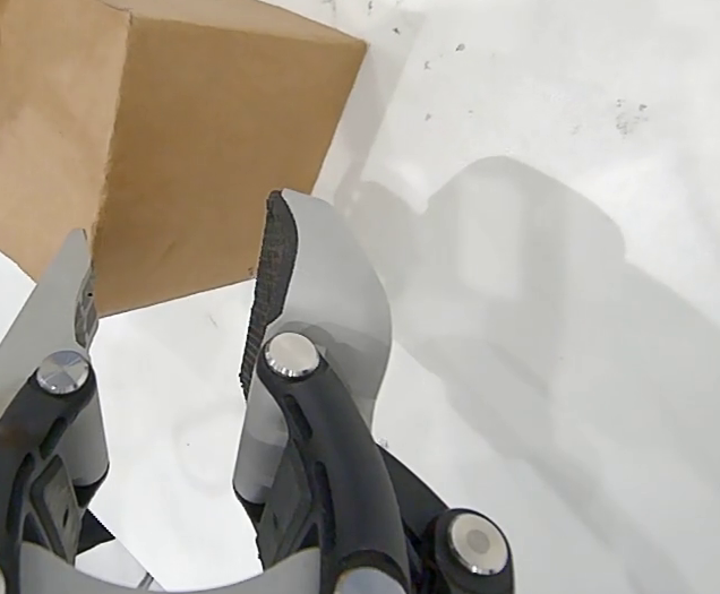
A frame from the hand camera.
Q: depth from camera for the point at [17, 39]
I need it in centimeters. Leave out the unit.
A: 10.5
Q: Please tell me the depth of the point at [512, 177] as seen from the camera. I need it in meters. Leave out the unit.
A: 0.139
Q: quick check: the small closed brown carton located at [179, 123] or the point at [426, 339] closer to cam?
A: small closed brown carton located at [179, 123]
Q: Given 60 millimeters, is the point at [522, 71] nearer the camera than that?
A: no
